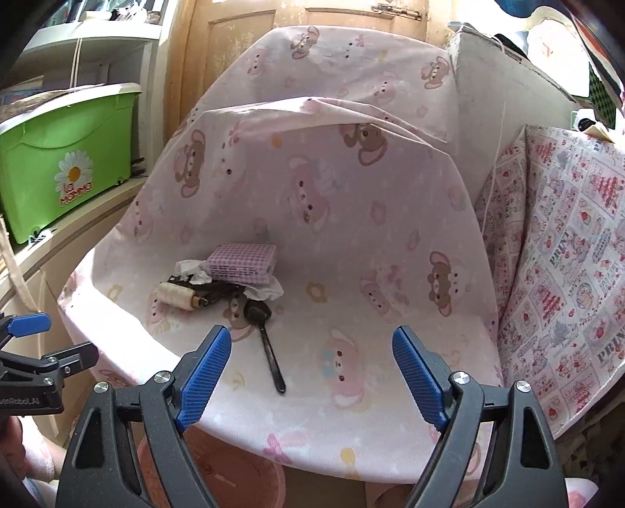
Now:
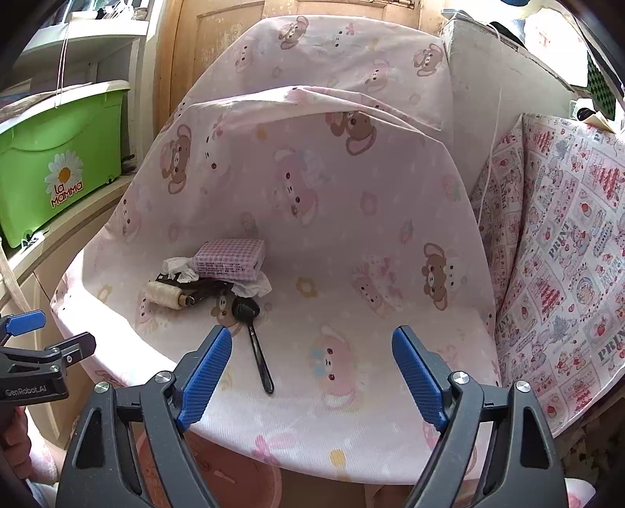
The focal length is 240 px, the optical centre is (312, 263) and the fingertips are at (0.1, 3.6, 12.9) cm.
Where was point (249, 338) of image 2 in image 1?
[261, 340]
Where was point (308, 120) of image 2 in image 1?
[322, 130]
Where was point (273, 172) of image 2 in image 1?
[287, 179]
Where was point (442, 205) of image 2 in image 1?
[447, 215]
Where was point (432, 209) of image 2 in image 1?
[438, 218]
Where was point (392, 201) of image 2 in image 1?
[400, 210]
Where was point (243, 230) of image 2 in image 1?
[255, 235]
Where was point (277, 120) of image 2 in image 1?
[292, 129]
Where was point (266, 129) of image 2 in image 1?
[281, 138]
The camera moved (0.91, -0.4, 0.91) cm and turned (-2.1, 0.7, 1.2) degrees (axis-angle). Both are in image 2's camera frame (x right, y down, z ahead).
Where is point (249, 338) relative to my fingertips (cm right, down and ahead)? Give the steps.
Match in image 1: (261, 340)
Lens distortion: too large to triangulate
Estimated depth ≈ 21.7 cm
Right of the camera ≈ -6.0 cm
Down from the camera ≈ 7.2 cm
Offset = (right, down, depth) − fingertips = (-6.0, 7.2, 21.7) − (0.1, 3.6, 12.9) = (-6.1, 3.6, 8.8) cm
If I closed now, would that point be between the fingertips? no
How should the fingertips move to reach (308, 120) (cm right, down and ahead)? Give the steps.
Match in image 1: (322, 130)
Lens distortion: too large to triangulate
Estimated depth ≈ 21.1 cm
Right of the camera ≈ -0.4 cm
Down from the camera ≈ -14.4 cm
Offset = (right, down, depth) − fingertips = (-0.4, -14.4, 21.1) − (0.1, 3.6, 12.9) = (-0.5, -18.0, 8.2) cm
If I closed now, would that point be between the fingertips? no
